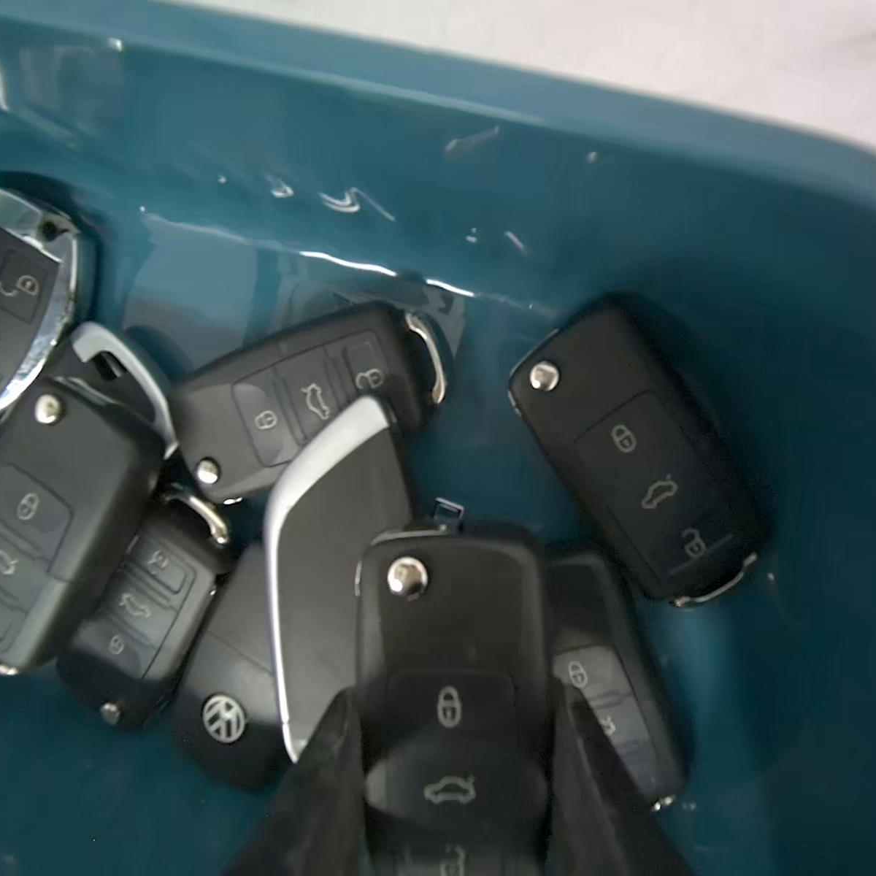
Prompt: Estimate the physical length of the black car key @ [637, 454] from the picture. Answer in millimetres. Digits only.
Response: 67

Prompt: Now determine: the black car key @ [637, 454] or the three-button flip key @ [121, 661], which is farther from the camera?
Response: three-button flip key

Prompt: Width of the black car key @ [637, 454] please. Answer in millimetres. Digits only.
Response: 32

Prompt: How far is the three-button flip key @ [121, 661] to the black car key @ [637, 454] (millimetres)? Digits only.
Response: 141

